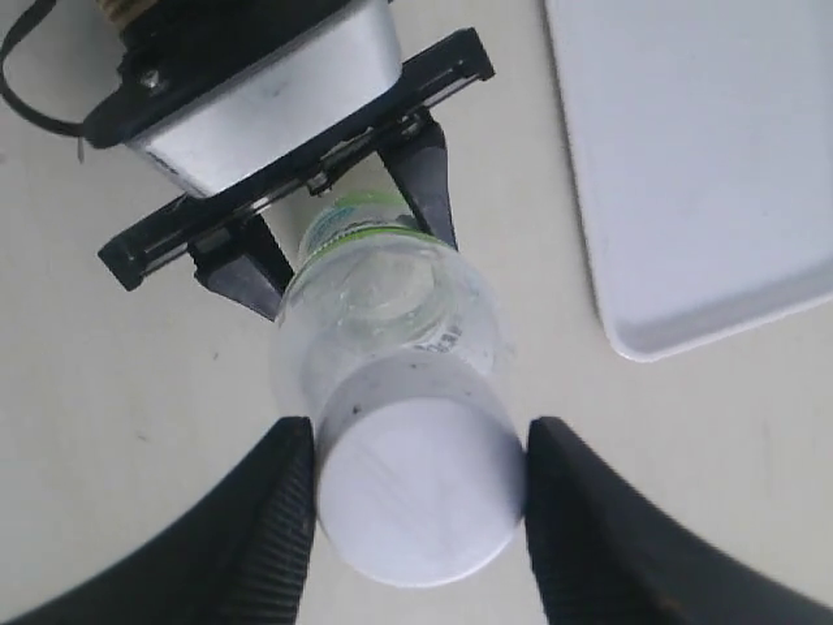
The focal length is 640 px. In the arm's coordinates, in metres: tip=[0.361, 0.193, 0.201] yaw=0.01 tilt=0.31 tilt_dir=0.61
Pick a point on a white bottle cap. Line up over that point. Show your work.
White bottle cap: at (423, 485)
Where the gripper would land: (300, 273)
Gap right in the picture ≈ -0.005 m, ignoring height (the point only appears right of the landing spot because of the viewpoint)
Gap up in the picture ≈ 0.006 m, ignoring height (the point only appears below the landing spot because of the viewpoint)
Picture right, in the arm's axes = (cos(yaw), sin(yaw)) = (cos(0.01), sin(0.01)) = (1.000, 0.010)
Picture up, in the arm's axes = (-sin(yaw), cos(yaw)) = (-0.010, 1.000)
Move = gap right × picture right + gap up × picture up = -0.005 × (1.000, 0.010) + 0.006 × (-0.010, 1.000) = (-0.005, 0.006) m
Target = tip + move = (0.361, 0.193) + (-0.005, 0.006) = (0.356, 0.199) m
Distance to move = √((-0.005)² + 0.006²) = 0.008 m
Lined up before the move (within 0.02 m)? 0.008 < 0.02, so yes
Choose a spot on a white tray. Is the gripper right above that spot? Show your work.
White tray: at (698, 103)
Where the gripper would land: (300, 273)
Gap right in the picture ≈ 0.236 m
Gap up in the picture ≈ 0.096 m
Picture right, in the arm's axes = (cos(yaw), sin(yaw)) = (cos(0.01), sin(0.01)) = (1.000, 0.010)
Picture up, in the arm's axes = (-sin(yaw), cos(yaw)) = (-0.010, 1.000)
Move = gap right × picture right + gap up × picture up = 0.236 × (1.000, 0.010) + 0.096 × (-0.010, 1.000) = (0.235, 0.098) m
Target = tip + move = (0.361, 0.193) + (0.235, 0.098) = (0.596, 0.291) m
Distance to move = √(0.235² + 0.098²) = 0.255 m
Lined up (within 0.02 m)? 0.255 ≥ 0.02, so no
